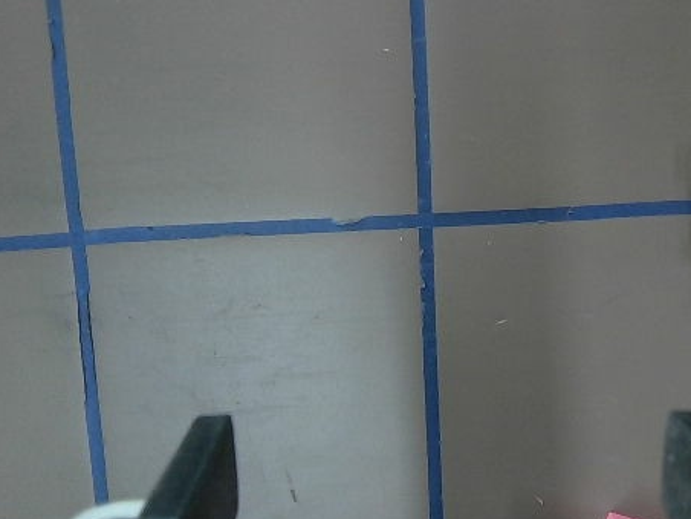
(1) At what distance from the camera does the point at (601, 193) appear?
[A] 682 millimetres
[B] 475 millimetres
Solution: B
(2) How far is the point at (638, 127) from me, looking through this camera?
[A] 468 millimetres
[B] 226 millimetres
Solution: A
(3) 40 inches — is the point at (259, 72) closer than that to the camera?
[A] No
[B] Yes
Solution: B
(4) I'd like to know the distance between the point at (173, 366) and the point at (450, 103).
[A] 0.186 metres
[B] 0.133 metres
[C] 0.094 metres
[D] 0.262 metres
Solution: D
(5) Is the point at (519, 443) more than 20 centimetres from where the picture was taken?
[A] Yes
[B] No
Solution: A
